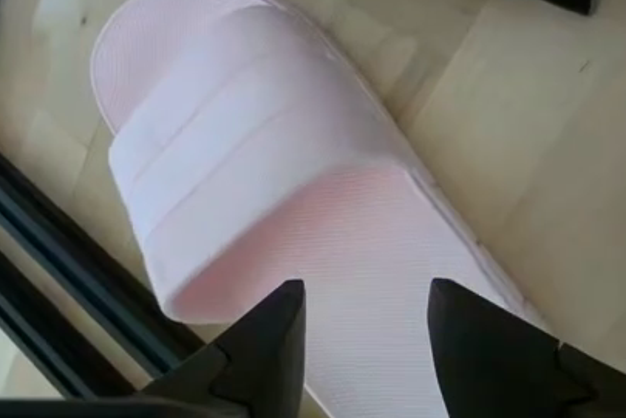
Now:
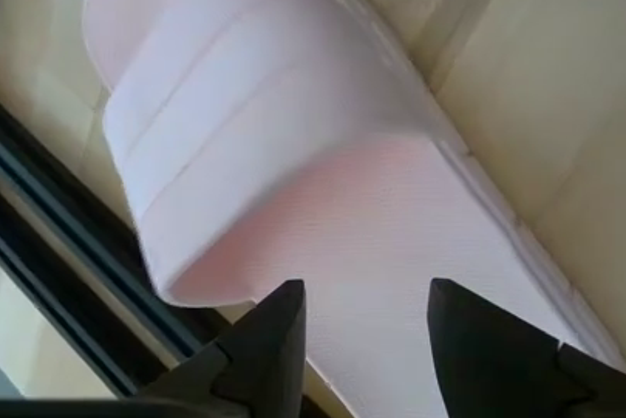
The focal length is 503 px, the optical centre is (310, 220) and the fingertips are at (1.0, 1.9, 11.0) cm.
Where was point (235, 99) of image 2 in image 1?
[241, 133]
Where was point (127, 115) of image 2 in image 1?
[137, 145]
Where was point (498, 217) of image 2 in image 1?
[464, 237]
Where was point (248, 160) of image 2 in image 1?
[251, 184]
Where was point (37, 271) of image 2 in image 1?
[15, 302]
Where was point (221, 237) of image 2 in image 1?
[224, 253]
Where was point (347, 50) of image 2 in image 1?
[336, 95]
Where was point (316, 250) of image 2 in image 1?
[306, 267]
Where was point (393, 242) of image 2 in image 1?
[374, 260]
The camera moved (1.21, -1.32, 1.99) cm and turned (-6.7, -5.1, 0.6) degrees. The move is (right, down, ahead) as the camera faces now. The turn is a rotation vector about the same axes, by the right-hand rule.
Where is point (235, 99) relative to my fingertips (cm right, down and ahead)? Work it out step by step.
Match in image 1: (241, 133)
Lens distortion: small
Corrected for the turn = (241, 133) rotated by (6.7, 5.1, -0.6) degrees = (284, 72)
Disparity in x = 284 − 235 = 49 px
Pixels from centre = 284 − 310 = -26 px
Depth = (focal length × move right − pixels from centre × move ahead) ÷ disparity = (503 × 1.21 − (-26) × 1.99) ÷ 49 = (608.63 − (-51.74)) ÷ 49 = 660.37 ÷ 49 = 13.5 cm
Right of the camera = (x − centre x) × depth ÷ focal length = (235 − 310) × 13.5 ÷ 503 = -2.0 cm
Down from the camera = (y − centre y) × depth ÷ focal length = (99 − 220) × 13.5 ÷ 503 = -3.2 cm
Offset = (right, down, depth) − fingertips = (-2.0, -3.2, 13.5) − (1.0, 1.9, 11.0) = (-3.0, -5.1, 2.5) cm
Between the fingers? no
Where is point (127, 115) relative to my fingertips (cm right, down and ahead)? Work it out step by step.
Match in image 1: (137, 145)
Lens distortion: small
Corrected for the turn = (137, 145) rotated by (6.7, 5.1, -0.6) degrees = (181, 88)
Disparity in x = 181 − 127 = 54 px
Pixels from centre = 181 − 310 = -129 px
Depth = (focal length × move right − pixels from centre × move ahead) ÷ disparity = (503 × 1.21 − (-129) × 1.99) ÷ 54 = (608.63 − (-256.71)) ÷ 54 = 865.34 ÷ 54 = 16.0 cm
Right of the camera = (x − centre x) × depth ÷ focal length = (127 − 310) × 16.0 ÷ 503 = -5.8 cm
Down from the camera = (y − centre y) × depth ÷ focal length = (115 − 220) × 16.0 ÷ 503 = -3.3 cm
Offset = (right, down, depth) − fingertips = (-5.8, -3.3, 16.0) − (1.0, 1.9, 11.0) = (-6.8, -5.2, 5.0) cm
Between the fingers? no
